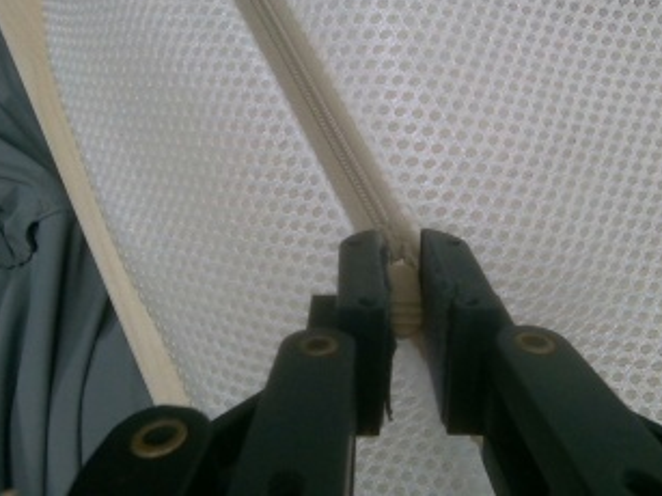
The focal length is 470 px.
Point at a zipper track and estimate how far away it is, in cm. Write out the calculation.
Pixel: (339, 147)
Opposite edges: (304, 131), (343, 109)
Apparent size = √((343 − 304)² + (131 − 109)²) = 45 px
Actual size ≈ 1.4 cm
Depth = focal length × actual size ÷ apparent size = 470 × 1.4 ÷ 45 = 14.6 cm
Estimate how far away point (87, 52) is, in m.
0.169
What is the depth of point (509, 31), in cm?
14.7
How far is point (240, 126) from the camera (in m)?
0.145
